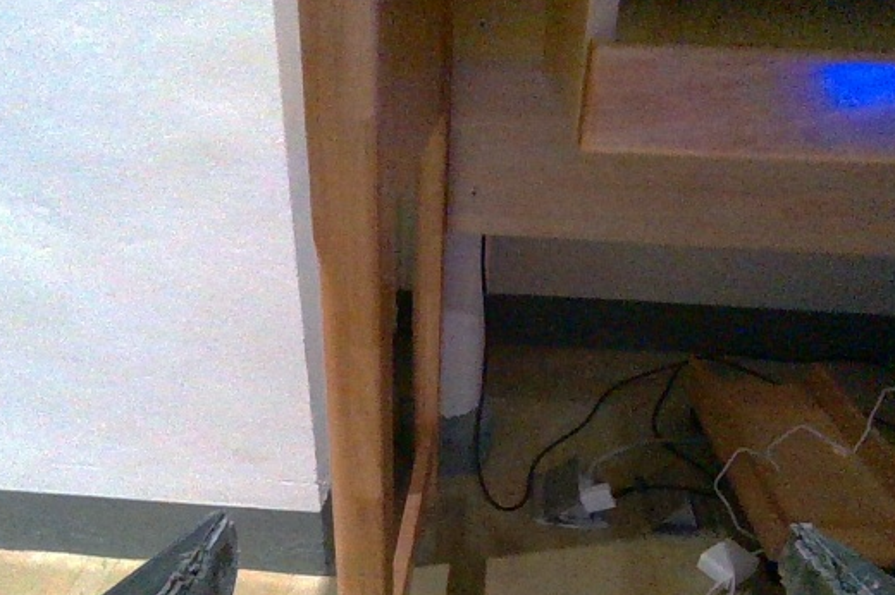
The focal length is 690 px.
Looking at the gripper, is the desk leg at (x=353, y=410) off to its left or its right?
Left.
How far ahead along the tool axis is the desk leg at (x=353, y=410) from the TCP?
28.7 centimeters.
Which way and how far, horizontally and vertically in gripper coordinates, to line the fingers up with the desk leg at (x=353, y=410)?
Left: 6.6 centimeters; down: 14.8 centimeters.
